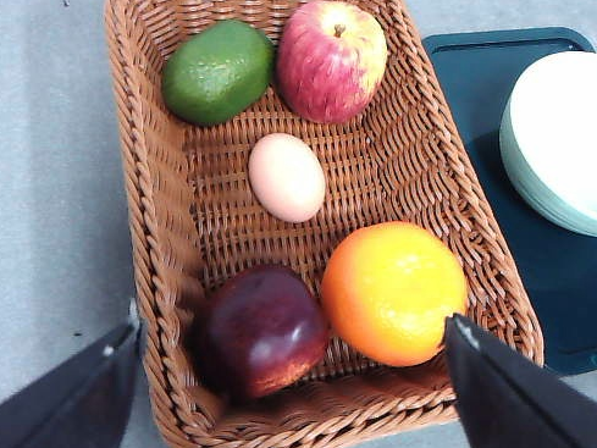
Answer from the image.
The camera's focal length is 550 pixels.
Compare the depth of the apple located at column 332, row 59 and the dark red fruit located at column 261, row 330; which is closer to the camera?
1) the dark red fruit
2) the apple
1

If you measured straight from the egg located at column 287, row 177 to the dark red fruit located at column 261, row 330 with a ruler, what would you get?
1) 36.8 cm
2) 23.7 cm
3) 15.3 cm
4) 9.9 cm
4

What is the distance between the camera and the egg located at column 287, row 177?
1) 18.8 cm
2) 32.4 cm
2

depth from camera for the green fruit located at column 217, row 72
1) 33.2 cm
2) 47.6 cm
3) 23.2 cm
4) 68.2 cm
1

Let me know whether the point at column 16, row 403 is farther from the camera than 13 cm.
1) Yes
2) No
2

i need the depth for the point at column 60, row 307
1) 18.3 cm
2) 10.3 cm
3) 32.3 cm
3

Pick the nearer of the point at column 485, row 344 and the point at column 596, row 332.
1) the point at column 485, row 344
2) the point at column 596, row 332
1

